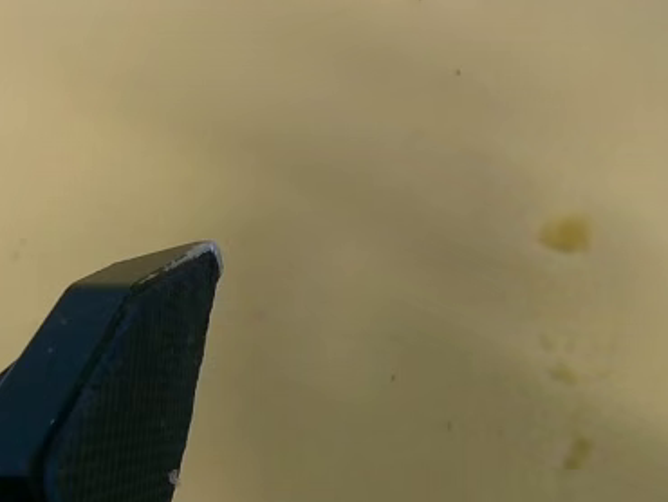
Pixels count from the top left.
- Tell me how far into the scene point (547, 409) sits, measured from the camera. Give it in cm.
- It's 14 centimeters away.
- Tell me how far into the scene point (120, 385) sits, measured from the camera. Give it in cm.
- It's 7 centimeters away.
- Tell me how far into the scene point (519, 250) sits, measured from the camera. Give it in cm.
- It's 16 centimeters away.
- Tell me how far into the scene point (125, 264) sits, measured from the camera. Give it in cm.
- It's 10 centimeters away.
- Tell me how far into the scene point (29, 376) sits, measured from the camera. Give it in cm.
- It's 7 centimeters away.
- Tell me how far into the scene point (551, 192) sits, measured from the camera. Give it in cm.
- It's 16 centimeters away.
